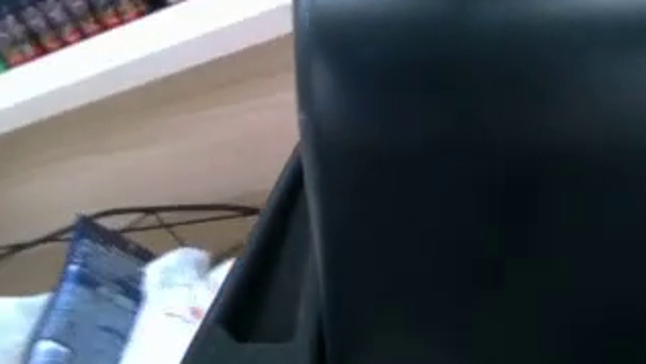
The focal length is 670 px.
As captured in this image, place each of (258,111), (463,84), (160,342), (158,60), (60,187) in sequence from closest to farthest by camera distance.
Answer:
1. (463,84)
2. (160,342)
3. (158,60)
4. (258,111)
5. (60,187)

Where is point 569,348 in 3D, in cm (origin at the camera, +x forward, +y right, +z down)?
(6.7, 2.5, 1.7)

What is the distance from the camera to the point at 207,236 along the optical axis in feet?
1.961

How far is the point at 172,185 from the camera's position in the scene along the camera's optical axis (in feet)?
2.111

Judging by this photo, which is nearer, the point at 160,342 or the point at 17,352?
the point at 160,342

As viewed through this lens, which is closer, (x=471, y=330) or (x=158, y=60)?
(x=471, y=330)

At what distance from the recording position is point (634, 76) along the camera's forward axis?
46mm

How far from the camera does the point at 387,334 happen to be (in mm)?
68

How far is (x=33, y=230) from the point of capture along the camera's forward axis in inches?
28.31

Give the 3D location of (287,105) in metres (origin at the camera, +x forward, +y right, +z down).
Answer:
(0.564, -0.028, -0.064)

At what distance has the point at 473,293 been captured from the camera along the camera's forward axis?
6.2 centimetres

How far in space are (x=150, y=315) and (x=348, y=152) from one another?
0.337m

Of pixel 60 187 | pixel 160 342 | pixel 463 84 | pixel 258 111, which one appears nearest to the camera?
pixel 463 84

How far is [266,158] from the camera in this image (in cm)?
60.2

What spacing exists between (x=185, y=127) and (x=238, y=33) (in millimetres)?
206

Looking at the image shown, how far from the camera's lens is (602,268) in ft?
0.190

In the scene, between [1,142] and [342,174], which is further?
[1,142]

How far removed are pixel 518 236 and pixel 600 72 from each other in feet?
0.053

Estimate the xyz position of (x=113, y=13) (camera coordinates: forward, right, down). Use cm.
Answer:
(209.2, -62.3, -50.8)

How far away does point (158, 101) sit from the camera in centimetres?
59.1

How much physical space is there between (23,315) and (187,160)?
0.206 m

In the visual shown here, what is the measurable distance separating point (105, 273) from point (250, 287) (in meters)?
0.433
